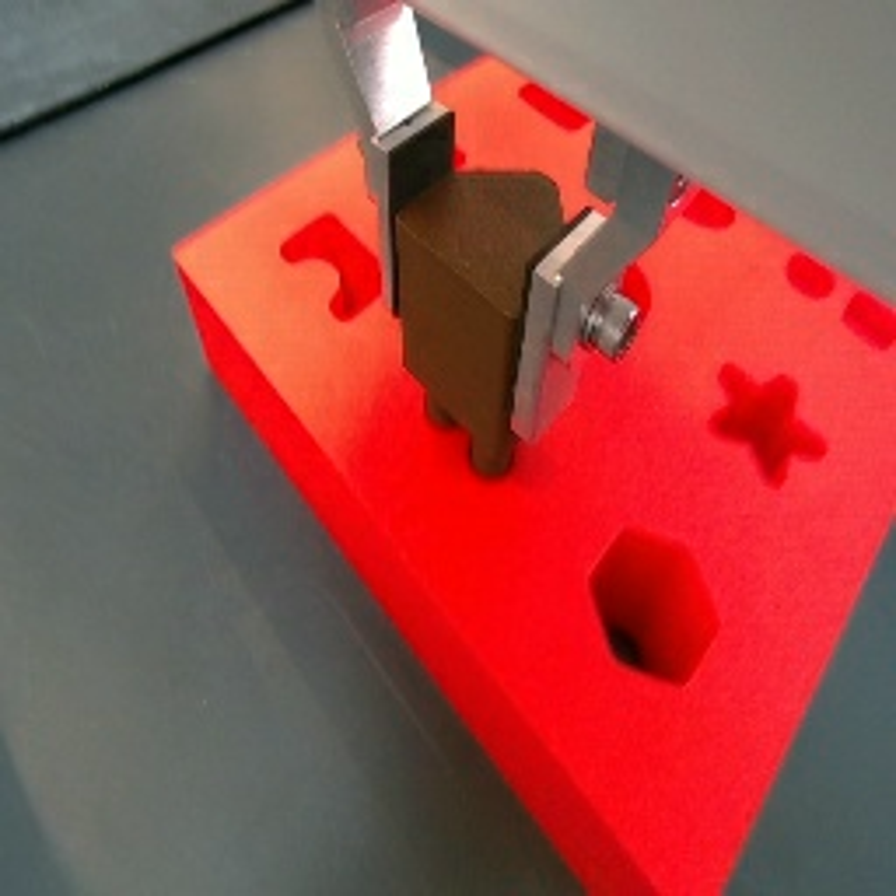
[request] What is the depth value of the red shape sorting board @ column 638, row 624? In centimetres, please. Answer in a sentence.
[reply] The camera is separated from the red shape sorting board @ column 638, row 624 by 18.8 cm.
